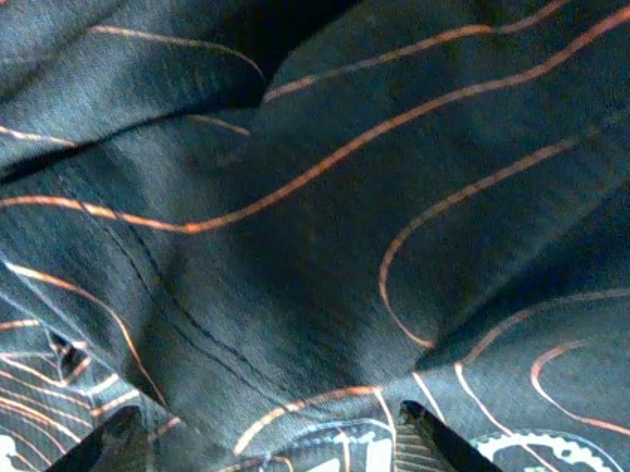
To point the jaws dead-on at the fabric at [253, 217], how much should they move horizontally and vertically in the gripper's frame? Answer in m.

left: 0.003 m / up: 0.040 m

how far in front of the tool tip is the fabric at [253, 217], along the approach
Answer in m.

0.021 m

